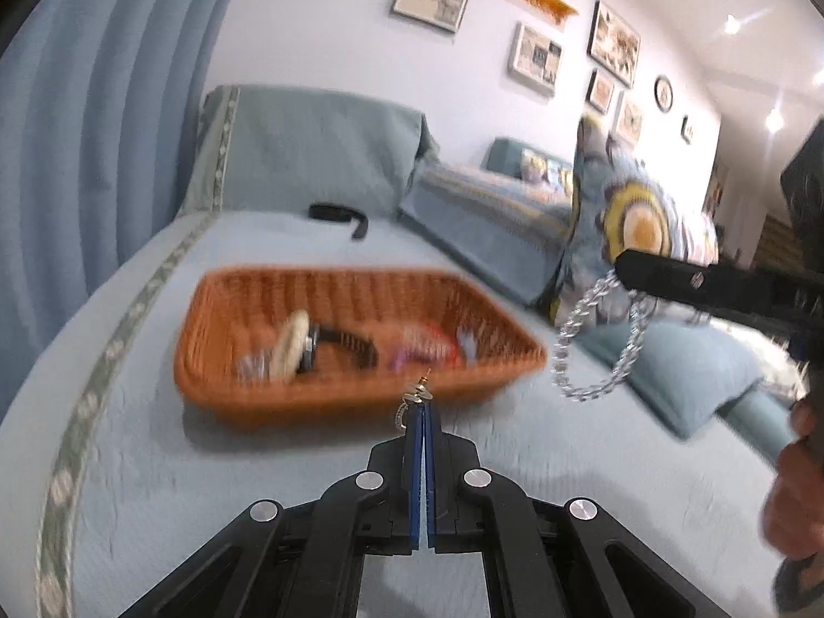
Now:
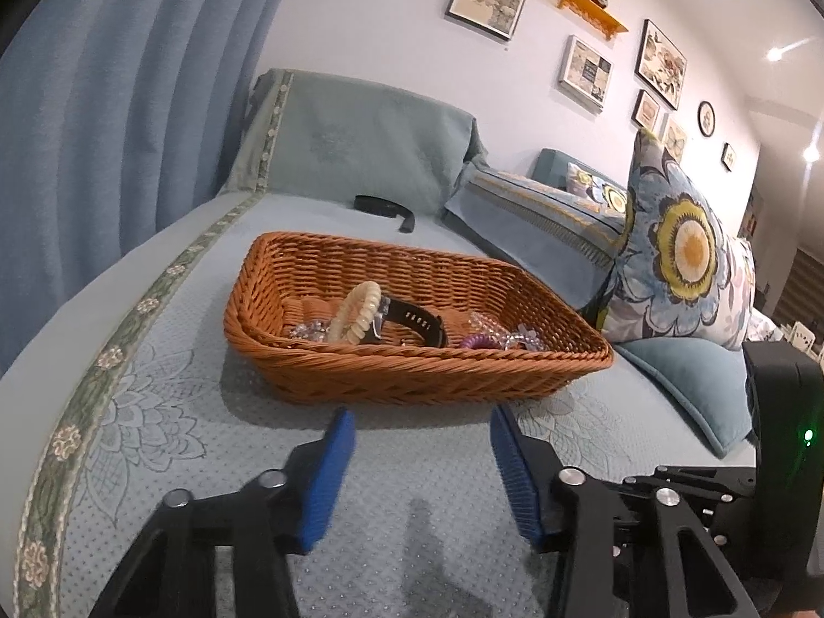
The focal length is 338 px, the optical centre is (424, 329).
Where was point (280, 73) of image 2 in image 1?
[227, 89]
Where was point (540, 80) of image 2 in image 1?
[489, 70]
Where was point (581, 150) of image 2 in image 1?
[535, 135]
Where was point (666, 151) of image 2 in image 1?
[610, 137]
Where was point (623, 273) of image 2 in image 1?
[572, 262]
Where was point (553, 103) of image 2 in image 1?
[503, 91]
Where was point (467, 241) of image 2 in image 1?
[421, 239]
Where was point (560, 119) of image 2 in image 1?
[512, 107]
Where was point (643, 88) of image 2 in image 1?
[596, 69]
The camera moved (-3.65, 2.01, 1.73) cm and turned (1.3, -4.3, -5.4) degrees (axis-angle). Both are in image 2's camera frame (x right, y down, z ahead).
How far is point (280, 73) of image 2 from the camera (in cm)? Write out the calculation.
Same point in image 1: (227, 89)
Lens distortion: too large to triangulate
Depth ≈ 81.0 cm
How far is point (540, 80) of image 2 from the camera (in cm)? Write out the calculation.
Same point in image 1: (489, 70)
Lens distortion: too large to triangulate
Depth ≈ 115.3 cm
